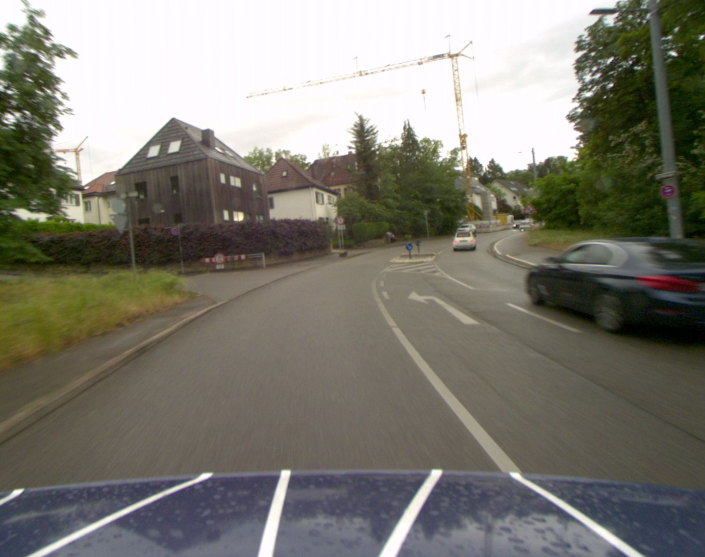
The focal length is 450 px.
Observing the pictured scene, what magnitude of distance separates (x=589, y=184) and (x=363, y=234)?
71.1 ft

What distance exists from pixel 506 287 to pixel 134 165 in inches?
1158

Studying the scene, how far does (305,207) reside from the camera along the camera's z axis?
158ft

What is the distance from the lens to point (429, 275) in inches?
744

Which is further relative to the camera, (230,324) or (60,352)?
(230,324)

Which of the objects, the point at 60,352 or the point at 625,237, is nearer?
the point at 60,352

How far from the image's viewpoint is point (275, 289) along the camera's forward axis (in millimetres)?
15285

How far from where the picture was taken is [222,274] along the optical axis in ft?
78.2

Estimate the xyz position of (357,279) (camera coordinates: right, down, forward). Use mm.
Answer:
(57, 8, 17858)

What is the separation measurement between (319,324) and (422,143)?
6671 cm

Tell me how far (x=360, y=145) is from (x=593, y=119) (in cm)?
3298

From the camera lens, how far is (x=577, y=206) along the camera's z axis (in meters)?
38.8

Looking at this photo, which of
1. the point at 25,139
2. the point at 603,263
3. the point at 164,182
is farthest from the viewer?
the point at 164,182

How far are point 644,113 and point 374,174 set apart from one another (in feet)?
115

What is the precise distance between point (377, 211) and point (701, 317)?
4408cm

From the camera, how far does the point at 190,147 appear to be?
31.5 metres

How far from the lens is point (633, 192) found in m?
24.7

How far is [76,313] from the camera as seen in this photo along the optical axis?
24.6ft

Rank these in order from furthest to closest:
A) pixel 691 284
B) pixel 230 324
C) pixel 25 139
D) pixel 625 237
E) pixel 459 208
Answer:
pixel 459 208 > pixel 625 237 > pixel 25 139 > pixel 230 324 > pixel 691 284

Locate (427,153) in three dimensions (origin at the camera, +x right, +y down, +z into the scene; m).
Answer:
(10.70, -18.97, 68.56)

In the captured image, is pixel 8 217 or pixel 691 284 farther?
pixel 8 217

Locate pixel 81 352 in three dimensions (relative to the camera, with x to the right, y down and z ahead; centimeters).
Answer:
(-440, 120, 673)

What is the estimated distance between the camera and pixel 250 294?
45.1 feet
